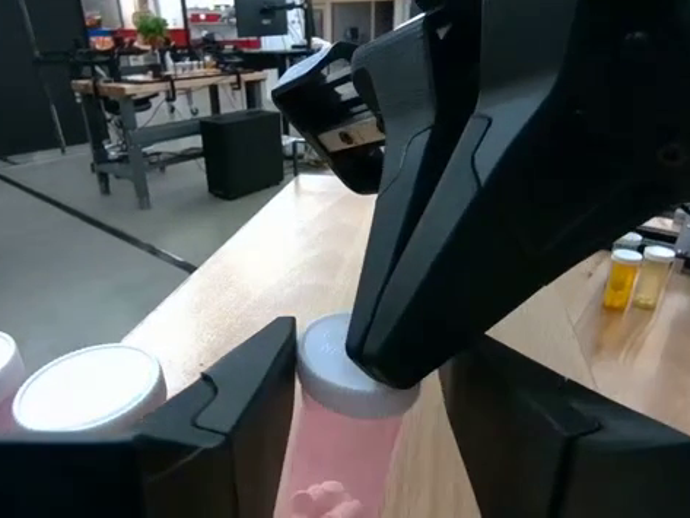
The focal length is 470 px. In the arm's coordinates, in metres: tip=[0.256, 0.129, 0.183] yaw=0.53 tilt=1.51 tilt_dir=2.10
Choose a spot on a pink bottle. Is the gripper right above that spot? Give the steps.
Pink bottle: pixel (337, 445)
Going straight down, the gripper lands at: (376, 341)
Error right in the picture ≈ -0.009 m
Error up in the picture ≈ -0.024 m
Picture right, in the arm's axes = (cos(yaw), sin(yaw)) = (cos(0.53), sin(0.53)) = (0.863, 0.506)
Picture up, in the arm's axes = (-sin(yaw), cos(yaw)) = (-0.506, 0.863)
Move = error right × picture right + error up × picture up = -0.009 × (0.863, 0.506) + (-0.024) × (-0.506, 0.863) = (0.004, -0.025) m
New position = tip + move = (0.256, 0.129) + (0.004, -0.025) = (0.260, 0.104) m
Length of the move = √(0.004² + (-0.025)²) = 0.025 m
Lined up (within 0.02 m)? 0.025 ≥ 0.02, so no
